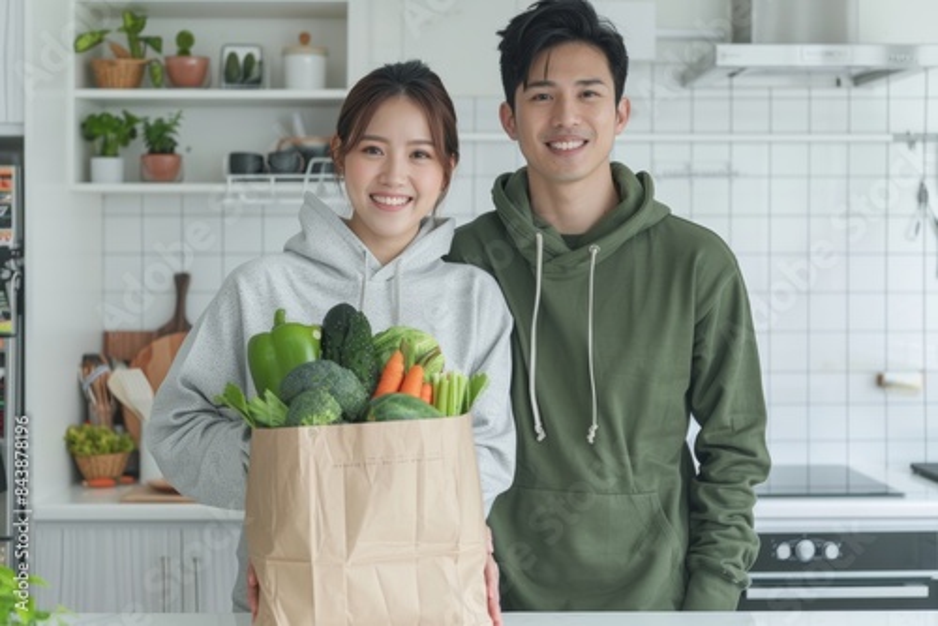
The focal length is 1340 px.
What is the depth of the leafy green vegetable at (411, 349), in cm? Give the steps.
Edges: (373, 342), (444, 358)
True size ≈ 7.2 cm
Size in the image = √((444 − 373)² + (358 − 342)²) = 73 px
Depth = focal length × true size / size in the image = 1340 × 7.2 / 73 = 132.2 cm
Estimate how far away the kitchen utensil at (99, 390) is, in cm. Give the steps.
Edges: (93, 353), (101, 425)
True size ≈ 18.3 cm
Size in the image = √((101 − 93)² + (425 − 353)²) = 72 px
Depth = focal length × true size / size in the image = 1340 × 18.3 / 72 = 340.6 cm
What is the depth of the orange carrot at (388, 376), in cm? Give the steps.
Edges: (397, 349), (380, 396)
True size ≈ 4.8 cm
Size in the image = √((397 − 380)² + (396 − 349)²) = 50 px
Depth = focal length × true size / size in the image = 1340 × 4.8 / 50 = 128.6 cm
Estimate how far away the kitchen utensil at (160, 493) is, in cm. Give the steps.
Edges: (119, 500), (192, 500)
True size ≈ 16.6 cm
Size in the image = 192 − 119 = 73 px
Depth = focal length × true size / size in the image = 1340 × 16.6 / 73 = 304.7 cm
